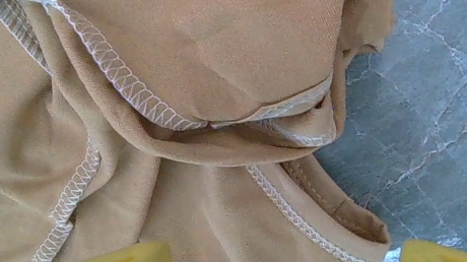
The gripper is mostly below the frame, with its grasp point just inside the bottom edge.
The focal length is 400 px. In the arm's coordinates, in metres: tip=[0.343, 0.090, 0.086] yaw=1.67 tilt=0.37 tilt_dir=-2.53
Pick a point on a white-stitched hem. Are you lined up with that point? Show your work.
White-stitched hem: at (260, 178)
Spot straight below the gripper: (315, 176)
Offset right in the picture: about -0.020 m
Offset up in the picture: about 0.001 m
Picture right, in the arm's axes = (cos(yaw), sin(yaw)) = (cos(1.67), sin(1.67)) = (-0.099, 0.995)
Picture up, in the arm's axes = (-sin(yaw), cos(yaw)) = (-0.995, -0.099)
Move = offset right * picture right + offset up * picture up = -0.020 * (-0.099, 0.995) + 0.001 * (-0.995, -0.099) = (0.001, -0.020) m
Goal = tip + move = (0.343, 0.090) + (0.001, -0.020) = (0.344, 0.070) m
Length of the move = sqrt(0.001^2 + (-0.020)^2) = 0.02002 m
Lined up (within 0.02 m)? 0.02002 >= 0.02, so no
